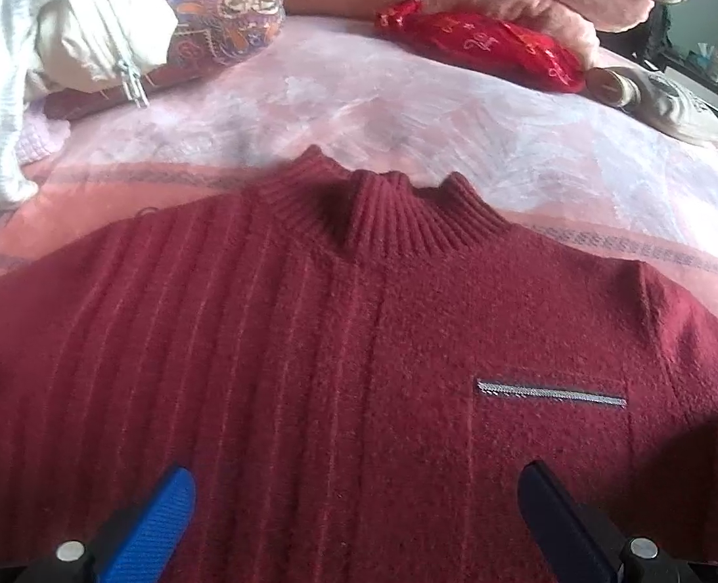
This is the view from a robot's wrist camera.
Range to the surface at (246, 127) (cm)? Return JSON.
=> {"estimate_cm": 33.3}
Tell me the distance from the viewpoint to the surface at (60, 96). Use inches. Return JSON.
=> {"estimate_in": 11.9}
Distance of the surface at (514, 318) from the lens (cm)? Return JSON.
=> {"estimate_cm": 20.2}
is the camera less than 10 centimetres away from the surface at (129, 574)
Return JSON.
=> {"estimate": true}
